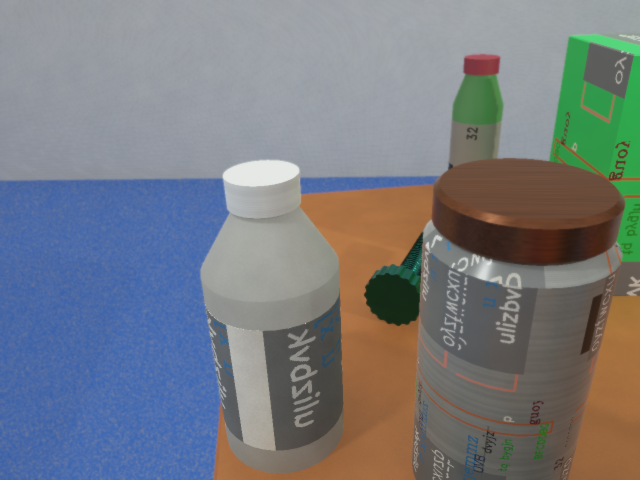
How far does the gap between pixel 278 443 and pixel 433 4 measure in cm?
260.9

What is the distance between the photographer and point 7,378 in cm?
154.6

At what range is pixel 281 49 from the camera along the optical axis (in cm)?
264.2

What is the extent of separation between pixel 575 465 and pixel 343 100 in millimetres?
2618

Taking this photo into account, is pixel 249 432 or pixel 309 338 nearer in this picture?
pixel 309 338

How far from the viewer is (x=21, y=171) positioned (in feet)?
10.063

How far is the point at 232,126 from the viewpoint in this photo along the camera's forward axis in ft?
9.322

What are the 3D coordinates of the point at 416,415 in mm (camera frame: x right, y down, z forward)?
(40, 72, 220)

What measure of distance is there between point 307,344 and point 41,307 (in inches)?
76.09

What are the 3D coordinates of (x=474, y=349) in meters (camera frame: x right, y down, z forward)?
(0.051, 0.036, 0.175)

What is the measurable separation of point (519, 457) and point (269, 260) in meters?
0.114

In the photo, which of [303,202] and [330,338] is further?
[303,202]

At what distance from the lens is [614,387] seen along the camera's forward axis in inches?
11.24

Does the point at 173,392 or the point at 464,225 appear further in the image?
the point at 173,392

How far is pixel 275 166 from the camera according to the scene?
8.52 inches

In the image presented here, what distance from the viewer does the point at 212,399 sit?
143.5 cm

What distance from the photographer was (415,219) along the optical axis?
0.484 metres
